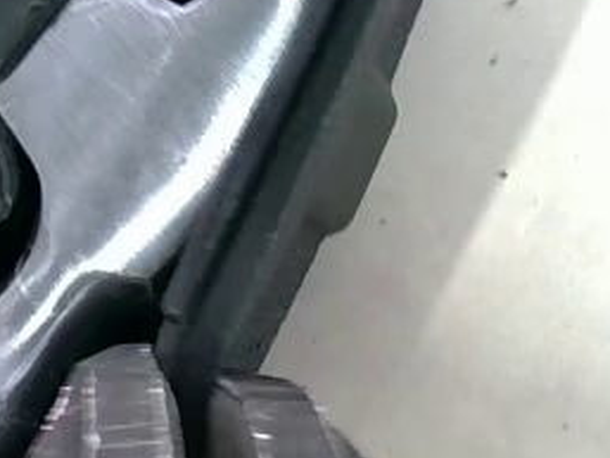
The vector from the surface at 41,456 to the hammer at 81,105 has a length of 0.052 meters.
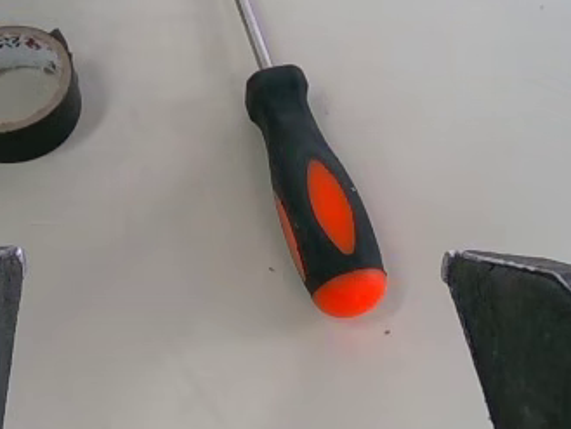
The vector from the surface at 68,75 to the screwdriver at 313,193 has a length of 0.100 meters.
